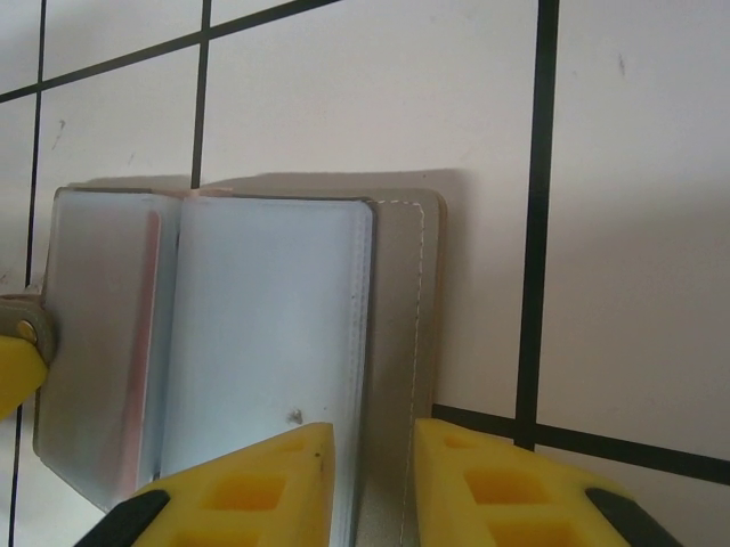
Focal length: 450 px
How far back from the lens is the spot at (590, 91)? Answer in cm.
8.4 cm
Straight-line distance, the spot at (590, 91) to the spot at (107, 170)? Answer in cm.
15.4 cm
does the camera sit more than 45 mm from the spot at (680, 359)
yes
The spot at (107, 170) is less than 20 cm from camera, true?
yes
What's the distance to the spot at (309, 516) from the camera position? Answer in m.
0.065 m
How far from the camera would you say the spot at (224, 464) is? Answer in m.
0.072 m
